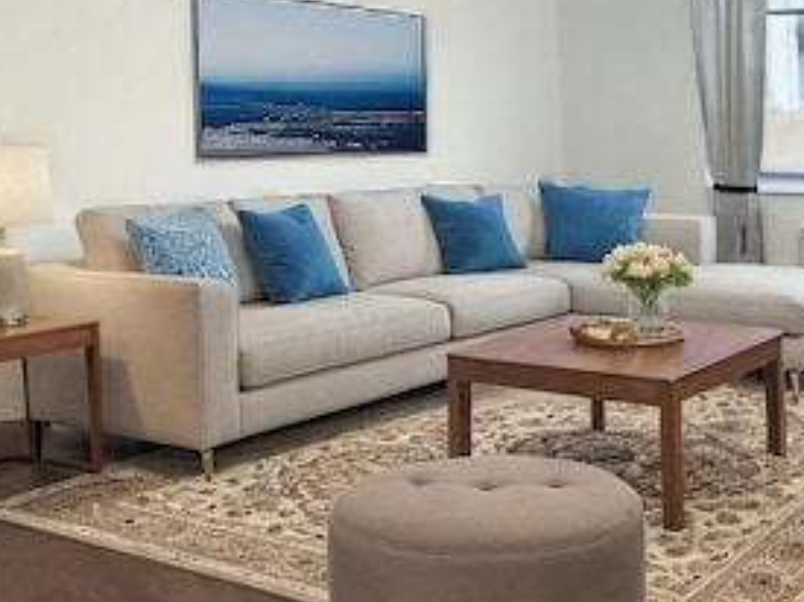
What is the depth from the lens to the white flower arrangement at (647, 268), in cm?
458.2
